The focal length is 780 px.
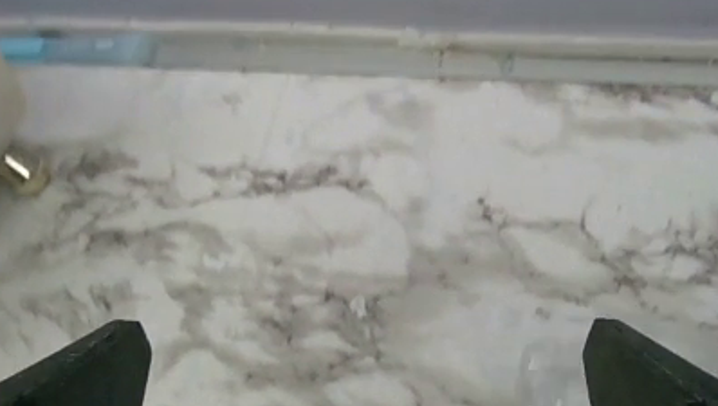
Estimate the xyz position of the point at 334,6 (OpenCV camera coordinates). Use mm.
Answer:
(-14, -119, 483)

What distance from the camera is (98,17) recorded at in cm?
54.5

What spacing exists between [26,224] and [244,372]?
175mm

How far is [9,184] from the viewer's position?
47.6cm

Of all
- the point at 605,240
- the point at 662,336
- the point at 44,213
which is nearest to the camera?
the point at 662,336

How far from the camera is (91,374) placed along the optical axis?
0.12 meters

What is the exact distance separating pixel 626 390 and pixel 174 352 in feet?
1.04

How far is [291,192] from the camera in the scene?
436mm

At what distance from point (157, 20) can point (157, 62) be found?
0.04 meters

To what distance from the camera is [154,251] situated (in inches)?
17.19

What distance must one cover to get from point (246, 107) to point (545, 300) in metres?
0.22

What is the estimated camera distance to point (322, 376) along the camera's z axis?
37.7cm

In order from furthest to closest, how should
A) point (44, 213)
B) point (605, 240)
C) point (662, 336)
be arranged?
point (44, 213)
point (605, 240)
point (662, 336)

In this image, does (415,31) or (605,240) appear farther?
(415,31)

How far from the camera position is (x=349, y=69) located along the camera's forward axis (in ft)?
1.55

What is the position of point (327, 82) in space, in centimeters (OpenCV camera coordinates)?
(-1.8, -7.1, 47.2)

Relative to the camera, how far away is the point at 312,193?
433 mm

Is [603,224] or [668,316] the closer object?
[668,316]

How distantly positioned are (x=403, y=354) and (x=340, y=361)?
1.23 inches

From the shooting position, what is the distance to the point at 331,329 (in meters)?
0.39

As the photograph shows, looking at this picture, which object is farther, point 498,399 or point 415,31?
point 415,31

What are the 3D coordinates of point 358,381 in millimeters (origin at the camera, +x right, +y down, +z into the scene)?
(0, 86, 371)

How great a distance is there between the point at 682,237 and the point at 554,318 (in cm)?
7.5
